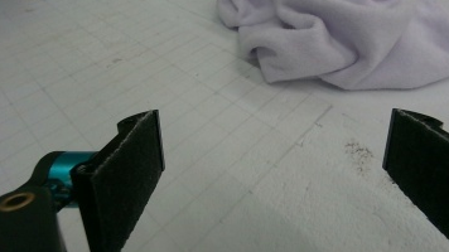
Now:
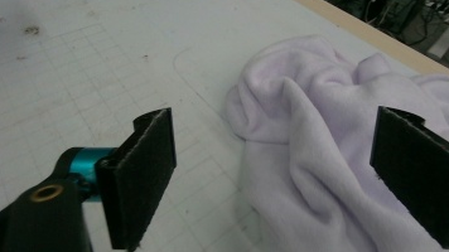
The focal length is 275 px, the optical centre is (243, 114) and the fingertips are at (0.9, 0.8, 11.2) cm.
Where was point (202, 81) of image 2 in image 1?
[193, 4]
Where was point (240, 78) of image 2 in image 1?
out of view
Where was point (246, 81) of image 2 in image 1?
out of view
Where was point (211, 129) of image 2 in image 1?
[207, 28]
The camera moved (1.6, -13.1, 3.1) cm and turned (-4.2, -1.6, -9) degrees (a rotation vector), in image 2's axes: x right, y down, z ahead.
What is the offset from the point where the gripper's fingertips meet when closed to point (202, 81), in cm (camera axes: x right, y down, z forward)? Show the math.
Same point in image 1: (193, 4)
Lens distortion: small
Without the rotation = (193, 4) rotated by (4.2, 1.6, 9) degrees = (219, -26)
Parallax in y = -26 − 81 = -107 px
Pixels from centre = -26 − 114 = -140 px
Depth = (focal length × move down − pixels from centre × move ahead) ÷ parallax = (275 × (-13.1) − (-140) × 3.1) ÷ (-107) = (-3602.5 − (-434)) ÷ (-107) = -3168.5 ÷ (-107) = 29.6 cm
Right of the camera = (x − centre x) × depth ÷ focal length = (202 − 243) × 29.6 ÷ 275 = -4.4 cm
Down from the camera = (y − centre y) × depth ÷ focal length = (81 − 114) × 29.6 ÷ 275 = -3.6 cm
From the fingertips = (right, down, depth) − fingertips = (-4.4, -3.6, 29.6) − (0.9, 0.8, 11.2) = (-5.3, -4.4, 18.4) cm
If I closed now, would that point be between the fingertips? no
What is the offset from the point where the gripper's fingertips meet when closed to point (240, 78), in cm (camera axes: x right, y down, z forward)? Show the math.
Same point in image 1: out of view, so can't triangulate
Depth ≈ 24.2 cm
Right of the camera = (x − centre x) × depth ÷ focal length = (240 − 243) × 24.2 ÷ 275 = -0.3 cm
Down from the camera = (y − centre y) × depth ÷ focal length = (78 − 114) × 24.2 ÷ 275 = -3.2 cm
From the fingertips = (right, down, depth) − fingertips = (-0.3, -3.2, 24.2) − (0.9, 0.8, 11.2) = (-1.2, -4.0, 13.0) cm
If I closed now, would that point be between the fingertips? no
